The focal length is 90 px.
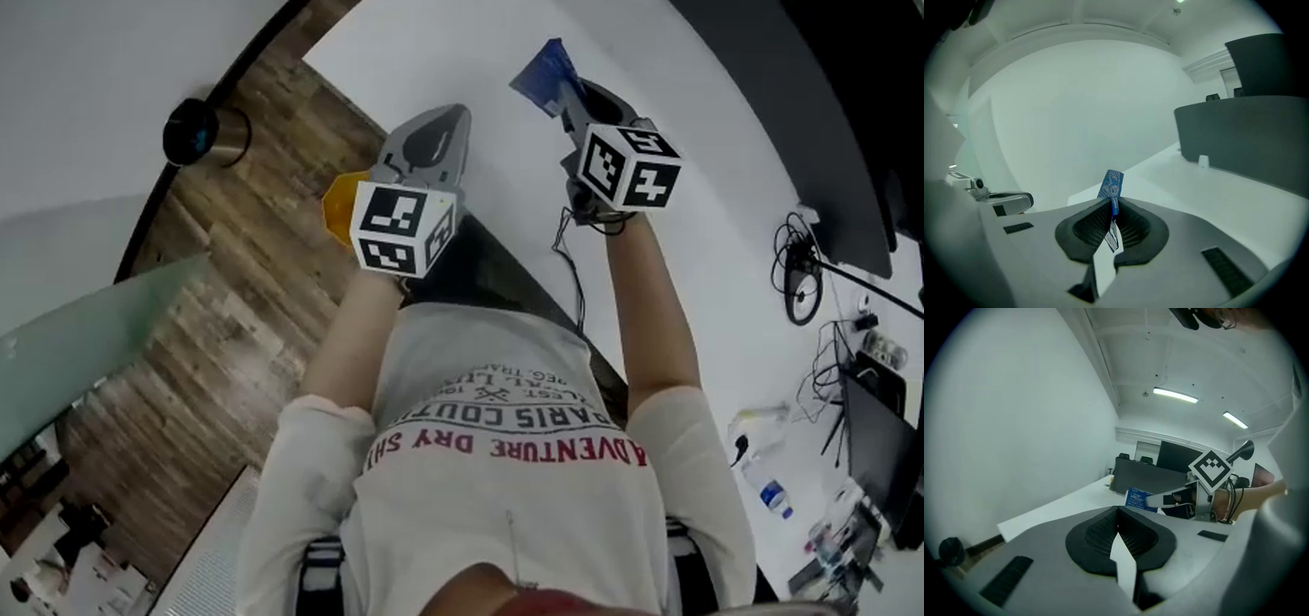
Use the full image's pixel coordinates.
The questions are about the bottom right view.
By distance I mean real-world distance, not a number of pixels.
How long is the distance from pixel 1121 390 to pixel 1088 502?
3.751 metres

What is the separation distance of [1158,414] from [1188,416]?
4.064 ft

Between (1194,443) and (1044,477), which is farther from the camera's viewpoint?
(1194,443)

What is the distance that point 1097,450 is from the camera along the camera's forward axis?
2214mm

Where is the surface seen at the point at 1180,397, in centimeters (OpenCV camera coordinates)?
(161.7, -166.6, 175.4)

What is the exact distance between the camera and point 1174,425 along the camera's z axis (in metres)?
3.010

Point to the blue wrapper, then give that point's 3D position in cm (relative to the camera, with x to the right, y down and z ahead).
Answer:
(1137,498), at (5.0, 8.8, 20.9)

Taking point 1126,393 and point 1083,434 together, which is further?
point 1126,393

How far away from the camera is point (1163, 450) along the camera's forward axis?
2.205 ft

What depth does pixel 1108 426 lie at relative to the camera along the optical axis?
2618 mm

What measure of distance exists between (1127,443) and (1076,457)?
2.652 m

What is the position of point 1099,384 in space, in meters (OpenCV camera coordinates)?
(-0.394, -1.710, 1.605)

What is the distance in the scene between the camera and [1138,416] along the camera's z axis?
3366 millimetres

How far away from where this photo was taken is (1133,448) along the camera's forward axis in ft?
12.164

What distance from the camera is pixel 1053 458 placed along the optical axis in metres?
1.022

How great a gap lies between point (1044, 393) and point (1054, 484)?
1124 millimetres

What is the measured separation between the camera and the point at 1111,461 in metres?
3.461

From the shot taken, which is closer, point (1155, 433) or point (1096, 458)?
point (1096, 458)
